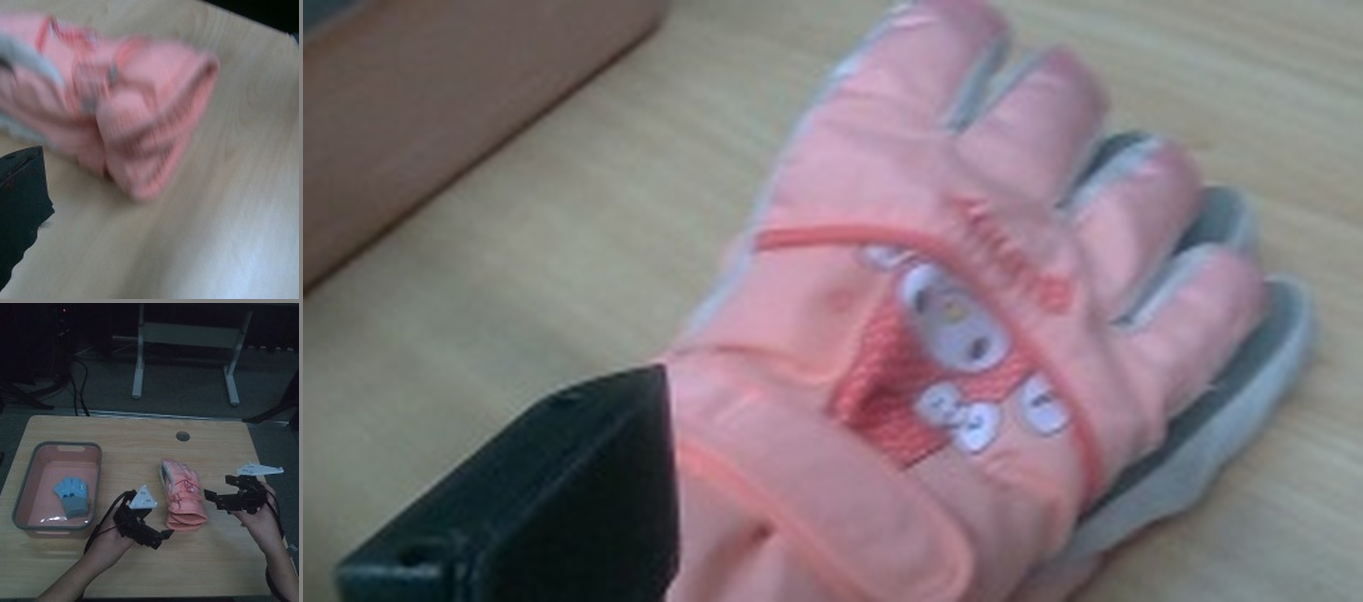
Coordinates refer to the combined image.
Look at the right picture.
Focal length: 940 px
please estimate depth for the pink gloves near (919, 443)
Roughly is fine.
The depth is 0.17 metres.

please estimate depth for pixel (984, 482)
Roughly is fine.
The depth is 0.17 metres.

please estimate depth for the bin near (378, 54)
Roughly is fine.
The depth is 0.34 metres.

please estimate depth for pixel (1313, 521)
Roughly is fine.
The depth is 0.21 metres.

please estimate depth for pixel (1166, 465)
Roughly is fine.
The depth is 0.20 metres.

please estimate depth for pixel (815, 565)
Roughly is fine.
The depth is 0.15 metres.

